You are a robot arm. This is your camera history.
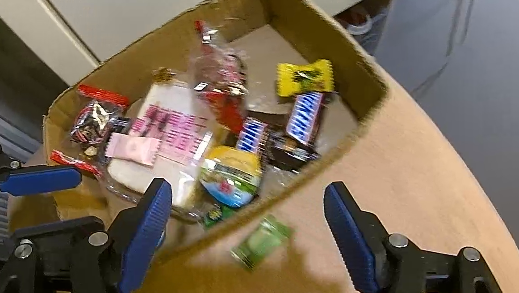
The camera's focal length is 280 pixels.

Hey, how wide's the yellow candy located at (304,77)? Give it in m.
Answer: 0.024 m
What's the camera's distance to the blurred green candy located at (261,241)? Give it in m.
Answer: 0.199 m
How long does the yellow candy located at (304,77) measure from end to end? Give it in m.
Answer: 0.050 m
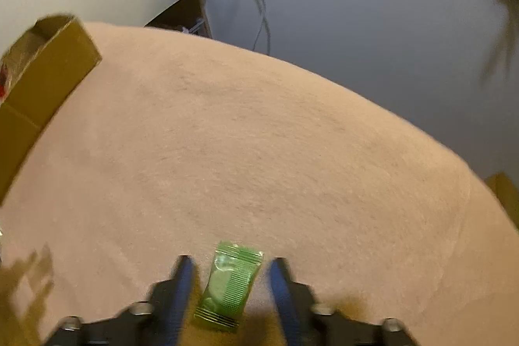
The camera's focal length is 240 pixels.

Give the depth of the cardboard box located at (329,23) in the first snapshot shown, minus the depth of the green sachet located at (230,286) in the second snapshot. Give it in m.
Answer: 0.097 m
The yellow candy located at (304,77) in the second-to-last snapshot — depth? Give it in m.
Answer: 0.230 m
